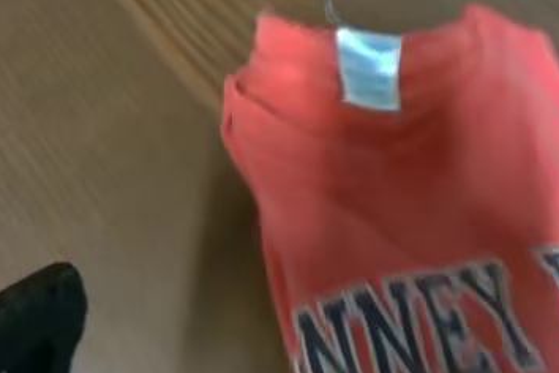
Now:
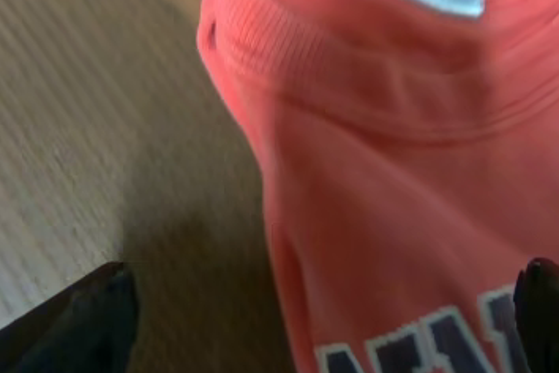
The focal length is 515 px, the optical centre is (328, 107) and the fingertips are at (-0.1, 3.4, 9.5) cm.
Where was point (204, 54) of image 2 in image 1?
[225, 138]
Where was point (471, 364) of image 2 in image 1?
[376, 314]
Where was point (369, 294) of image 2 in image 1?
[319, 277]
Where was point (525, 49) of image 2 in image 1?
[428, 129]
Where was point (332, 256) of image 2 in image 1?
[303, 255]
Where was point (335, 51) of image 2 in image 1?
[303, 139]
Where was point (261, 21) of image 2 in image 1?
[259, 123]
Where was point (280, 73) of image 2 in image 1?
[271, 152]
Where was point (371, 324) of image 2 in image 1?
[321, 294]
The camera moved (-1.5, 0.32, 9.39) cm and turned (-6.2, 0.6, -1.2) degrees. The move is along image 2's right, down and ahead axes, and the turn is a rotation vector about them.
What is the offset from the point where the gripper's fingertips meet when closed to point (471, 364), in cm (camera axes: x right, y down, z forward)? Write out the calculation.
Same point in image 1: (376, 314)
Lens distortion: small
Without the rotation = (376, 314) rotated by (6.2, -0.6, 1.2) degrees = (365, 252)
Disparity in y = 252 - 364 = -112 px
Pixels from centre = 252 - 107 = 145 px
Depth = (focal length · move down - pixels from centre · move ahead) / disparity = (515 · 0.32 - 145 · 9.39) / (-112) = (164.8 - 1361.55) / (-112) = -1196.75 / (-112) = 10.7 cm
Right of the camera = (x - centre x) · depth / focal length = (471 - 328) · 10.7 / 515 = 3.0 cm
Down from the camera = (y - centre y) · depth / focal length = (364 - 107) · 10.7 / 515 = 5.3 cm
From the fingertips = (right, down, depth) - fingertips = (3.0, 5.3, 10.7) - (-0.1, 3.4, 9.5) = (3.1, 1.9, 1.2) cm
If I closed now, would that point be between the fingertips? no
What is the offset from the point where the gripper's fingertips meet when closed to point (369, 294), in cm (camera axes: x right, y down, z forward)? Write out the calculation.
Same point in image 1: (319, 277)
Lens distortion: small
Without the rotation = (319, 277) rotated by (6.2, -0.6, 1.2) degrees = (311, 217)
Disparity in y = 217 - 294 = -77 px
Pixels from centre = 217 - 107 = 110 px
Depth = (focal length · move down - pixels from centre · move ahead) / disparity = (515 · 0.32 - 110 · 9.39) / (-77) = (164.8 - 1032.9) / (-77) = -868.1 / (-77) = 11.3 cm
Right of the camera = (x - centre x) · depth / focal length = (369 - 328) · 11.3 / 515 = 0.9 cm
Down from the camera = (y - centre y) · depth / focal length = (294 - 107) · 11.3 / 515 = 4.1 cm
From the fingertips = (right, down, depth) - fingertips = (0.9, 4.1, 11.3) - (-0.1, 3.4, 9.5) = (1.0, 0.7, 1.8) cm
If I closed now, would that point be between the fingertips? maybe
